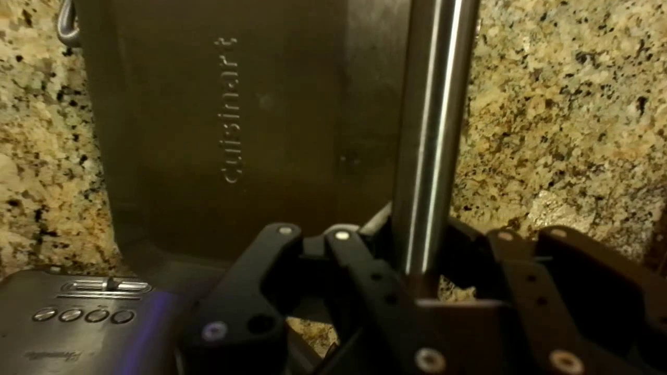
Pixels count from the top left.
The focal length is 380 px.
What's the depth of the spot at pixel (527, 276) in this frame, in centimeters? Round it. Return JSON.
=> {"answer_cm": 10}
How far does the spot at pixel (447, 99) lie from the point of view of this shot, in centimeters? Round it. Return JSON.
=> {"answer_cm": 12}
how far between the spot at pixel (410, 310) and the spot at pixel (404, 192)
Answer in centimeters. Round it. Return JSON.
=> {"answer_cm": 6}
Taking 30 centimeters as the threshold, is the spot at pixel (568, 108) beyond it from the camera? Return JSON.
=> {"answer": true}
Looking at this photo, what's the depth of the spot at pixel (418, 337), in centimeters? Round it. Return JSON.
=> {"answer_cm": 7}
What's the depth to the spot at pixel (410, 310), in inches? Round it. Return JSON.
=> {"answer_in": 3}
